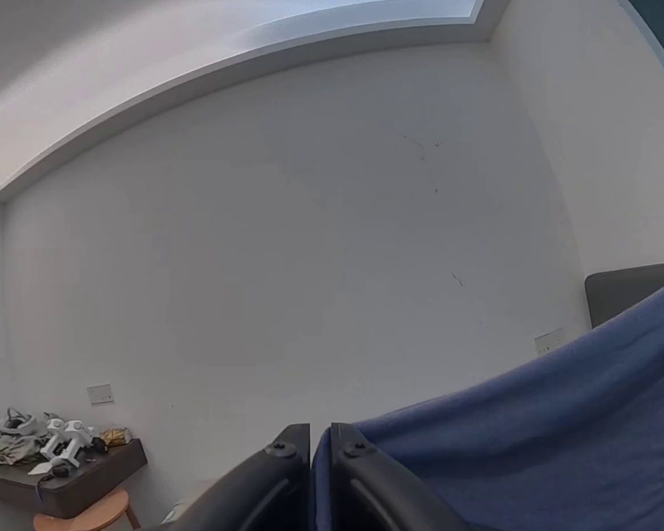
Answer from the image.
Operator: How far from the camera would you say the surface at (x=527, y=338) is? Roughly is fine.
Robot: 1.3 m.
Operator: What's the z-distance of the surface at (x=131, y=492) from the camera? Roughly is fine.
Robot: 1.2 m.
Operator: I need to know if the surface at (x=453, y=48) is closer than 2 m to the camera.
Robot: Yes.
